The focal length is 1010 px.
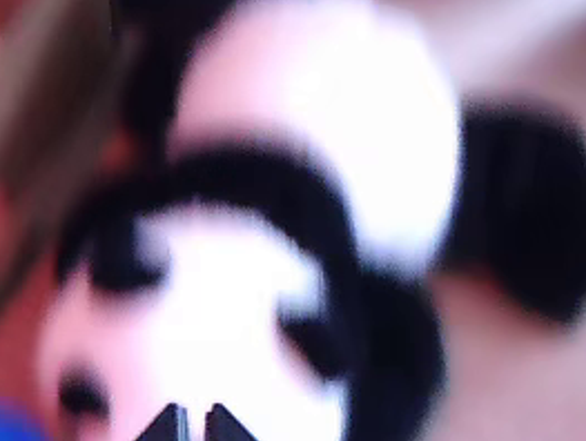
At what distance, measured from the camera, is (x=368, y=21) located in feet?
0.923

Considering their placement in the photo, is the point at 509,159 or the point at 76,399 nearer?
the point at 76,399

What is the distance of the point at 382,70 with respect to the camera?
27.2 centimetres

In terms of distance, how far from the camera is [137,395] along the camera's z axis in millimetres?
227

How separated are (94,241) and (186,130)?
47 millimetres

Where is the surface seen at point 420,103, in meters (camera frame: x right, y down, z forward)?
(0.033, -0.031, 0.274)

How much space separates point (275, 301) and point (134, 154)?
4.93 inches

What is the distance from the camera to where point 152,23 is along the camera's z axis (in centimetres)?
37.3

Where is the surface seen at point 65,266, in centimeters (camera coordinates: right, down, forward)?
(-6.0, 1.2, 26.3)

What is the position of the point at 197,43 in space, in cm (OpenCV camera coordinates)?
(-3.0, -5.5, 31.4)

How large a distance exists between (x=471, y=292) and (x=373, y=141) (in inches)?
3.00

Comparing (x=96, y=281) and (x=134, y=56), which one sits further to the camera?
(x=134, y=56)

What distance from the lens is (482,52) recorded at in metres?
0.385

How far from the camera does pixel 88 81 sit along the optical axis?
34.5cm

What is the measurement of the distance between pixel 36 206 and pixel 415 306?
0.126 meters

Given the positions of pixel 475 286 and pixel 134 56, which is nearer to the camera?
pixel 475 286

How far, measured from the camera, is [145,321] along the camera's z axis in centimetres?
22.5

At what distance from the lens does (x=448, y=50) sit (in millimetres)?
385

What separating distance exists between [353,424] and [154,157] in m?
0.088

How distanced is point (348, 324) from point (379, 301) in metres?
0.037

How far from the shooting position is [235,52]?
0.908 feet

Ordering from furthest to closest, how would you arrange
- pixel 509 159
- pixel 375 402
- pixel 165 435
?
pixel 509 159 → pixel 375 402 → pixel 165 435

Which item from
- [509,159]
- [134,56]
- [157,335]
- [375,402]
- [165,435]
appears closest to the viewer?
[165,435]
